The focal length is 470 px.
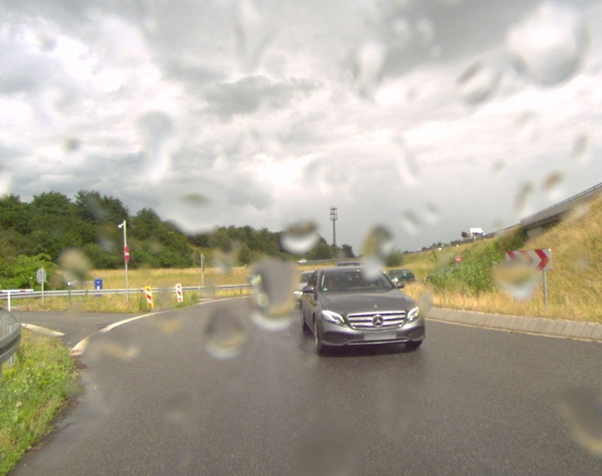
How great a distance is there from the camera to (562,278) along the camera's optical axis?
46.4 ft

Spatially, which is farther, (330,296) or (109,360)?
(330,296)

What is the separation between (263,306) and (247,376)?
13.2 m

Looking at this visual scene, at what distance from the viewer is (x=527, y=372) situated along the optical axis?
6.52 meters

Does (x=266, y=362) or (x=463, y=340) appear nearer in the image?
(x=266, y=362)

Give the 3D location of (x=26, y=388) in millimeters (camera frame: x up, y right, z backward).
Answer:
(-1884, -3381, -5799)

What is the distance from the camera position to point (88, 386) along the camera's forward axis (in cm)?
699

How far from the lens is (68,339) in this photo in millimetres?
11656

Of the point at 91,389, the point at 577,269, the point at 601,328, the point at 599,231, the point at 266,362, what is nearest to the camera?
the point at 91,389

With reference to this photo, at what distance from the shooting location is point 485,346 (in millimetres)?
8751

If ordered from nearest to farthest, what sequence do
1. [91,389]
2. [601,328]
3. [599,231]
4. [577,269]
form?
[91,389] → [601,328] → [577,269] → [599,231]

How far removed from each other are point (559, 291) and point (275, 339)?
28.7 ft

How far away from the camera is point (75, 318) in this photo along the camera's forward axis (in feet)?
58.4

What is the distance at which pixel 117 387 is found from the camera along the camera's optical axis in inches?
269

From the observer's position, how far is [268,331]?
38.2 feet

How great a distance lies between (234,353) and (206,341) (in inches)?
73.3

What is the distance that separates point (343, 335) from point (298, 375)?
942 mm

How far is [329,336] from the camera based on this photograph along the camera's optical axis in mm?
7465

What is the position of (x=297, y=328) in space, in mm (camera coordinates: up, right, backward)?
(-2402, -72, -12177)

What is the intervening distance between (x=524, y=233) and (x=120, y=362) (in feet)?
201

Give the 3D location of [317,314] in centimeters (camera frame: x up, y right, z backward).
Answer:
(-133, 31, -796)

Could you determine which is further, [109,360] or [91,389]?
[109,360]

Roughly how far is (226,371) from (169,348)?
277 centimetres
